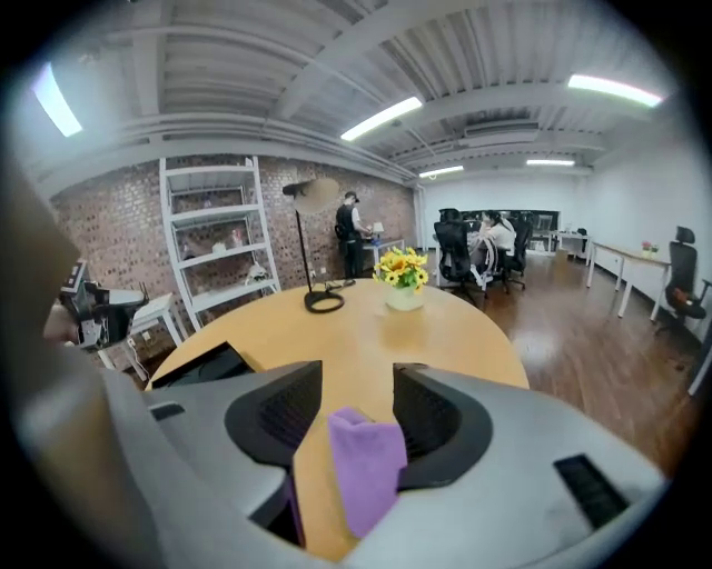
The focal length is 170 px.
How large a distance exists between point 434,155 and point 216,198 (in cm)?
444.2

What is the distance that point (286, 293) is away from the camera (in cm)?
79.3

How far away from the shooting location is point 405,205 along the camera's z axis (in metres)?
5.136

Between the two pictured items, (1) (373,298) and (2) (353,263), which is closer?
(1) (373,298)

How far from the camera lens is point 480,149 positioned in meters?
2.543

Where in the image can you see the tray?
(198, 366)

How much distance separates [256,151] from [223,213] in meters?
1.315

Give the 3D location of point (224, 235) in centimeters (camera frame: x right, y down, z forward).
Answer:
(-171.7, -58.7, 181.6)

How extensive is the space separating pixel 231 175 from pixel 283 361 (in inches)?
82.73

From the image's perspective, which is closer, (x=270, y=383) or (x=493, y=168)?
(x=270, y=383)

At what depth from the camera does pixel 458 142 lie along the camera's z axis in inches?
99.57

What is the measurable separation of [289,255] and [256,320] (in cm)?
223.5

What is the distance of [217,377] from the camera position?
0.882 ft

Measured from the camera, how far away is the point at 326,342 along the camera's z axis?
39.2 centimetres

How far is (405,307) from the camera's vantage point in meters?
0.492

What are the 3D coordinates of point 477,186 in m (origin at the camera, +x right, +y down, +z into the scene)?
(3.269, -2.545, 3.616)

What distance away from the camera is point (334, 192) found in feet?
1.611

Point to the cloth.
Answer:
(367, 468)

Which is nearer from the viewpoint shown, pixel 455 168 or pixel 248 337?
pixel 248 337
